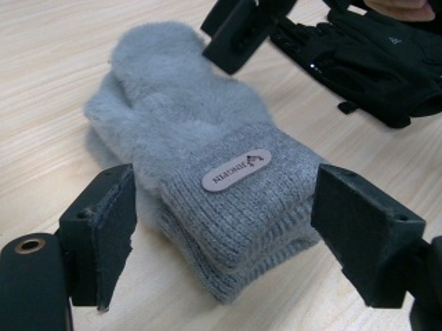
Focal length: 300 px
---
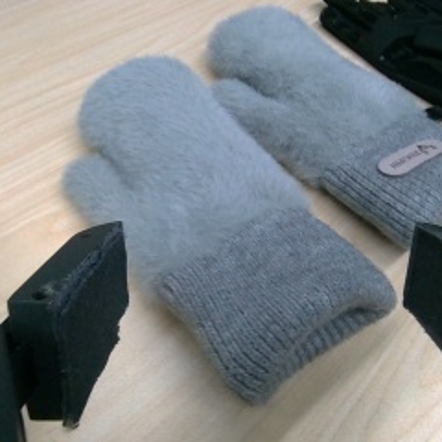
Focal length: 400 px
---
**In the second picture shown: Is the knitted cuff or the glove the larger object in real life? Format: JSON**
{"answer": "glove"}

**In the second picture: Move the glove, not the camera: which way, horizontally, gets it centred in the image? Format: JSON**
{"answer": "left"}

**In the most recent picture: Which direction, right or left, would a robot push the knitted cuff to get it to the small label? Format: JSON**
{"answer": "right"}

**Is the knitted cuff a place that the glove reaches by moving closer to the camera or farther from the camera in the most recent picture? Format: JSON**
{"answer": "closer"}

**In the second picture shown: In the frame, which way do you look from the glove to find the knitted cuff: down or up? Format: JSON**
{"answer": "down"}

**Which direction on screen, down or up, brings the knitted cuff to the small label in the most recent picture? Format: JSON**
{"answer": "up"}

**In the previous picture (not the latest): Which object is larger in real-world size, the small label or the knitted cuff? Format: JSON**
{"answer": "knitted cuff"}

